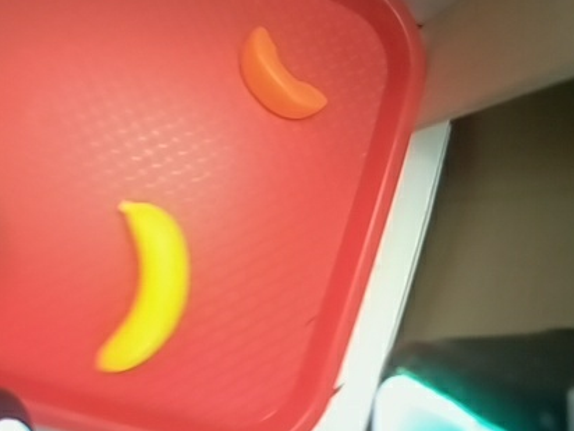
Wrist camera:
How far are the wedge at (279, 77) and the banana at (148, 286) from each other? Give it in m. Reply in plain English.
The Euclidean distance from the wedge at (279, 77) to the banana at (148, 286) measures 0.142 metres.
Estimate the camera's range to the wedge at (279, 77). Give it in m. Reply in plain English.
The camera is separated from the wedge at (279, 77) by 0.275 metres.
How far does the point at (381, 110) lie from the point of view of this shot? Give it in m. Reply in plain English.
From the lens, the point at (381, 110) is about 0.312 metres away.
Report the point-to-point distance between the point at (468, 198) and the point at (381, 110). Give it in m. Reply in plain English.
A straight line from the point at (468, 198) to the point at (381, 110) would be 0.090 metres long.
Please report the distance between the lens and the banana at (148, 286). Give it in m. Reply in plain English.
The camera sees the banana at (148, 286) at a depth of 0.235 metres.
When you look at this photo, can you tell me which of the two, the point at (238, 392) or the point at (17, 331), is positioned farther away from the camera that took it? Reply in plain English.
As for the point at (238, 392) and the point at (17, 331), the farther away is the point at (238, 392).
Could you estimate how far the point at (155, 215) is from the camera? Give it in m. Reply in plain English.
The camera sees the point at (155, 215) at a depth of 0.237 metres.
